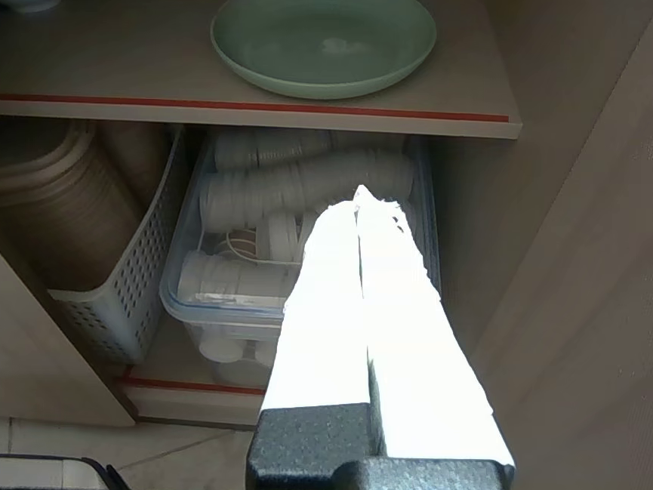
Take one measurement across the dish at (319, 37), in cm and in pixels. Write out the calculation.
Real size: about 19.8 cm
Edge pixels: (211, 34), (434, 41)
Size in pixels = sqrt((434 - 211)^2 + (41 - 34)^2) = 223 px
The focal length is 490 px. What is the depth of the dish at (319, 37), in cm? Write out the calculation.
Depth = focal length * real size / size in pixels = 490 * 19.8 / 223 = 43.5 cm
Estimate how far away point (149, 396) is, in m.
0.651
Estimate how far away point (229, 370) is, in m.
0.635
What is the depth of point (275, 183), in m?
0.637
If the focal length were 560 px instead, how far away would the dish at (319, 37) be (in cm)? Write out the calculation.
Depth = focal length * real size / size in pixels = 560 * 19.8 / 223 = 49.7 cm
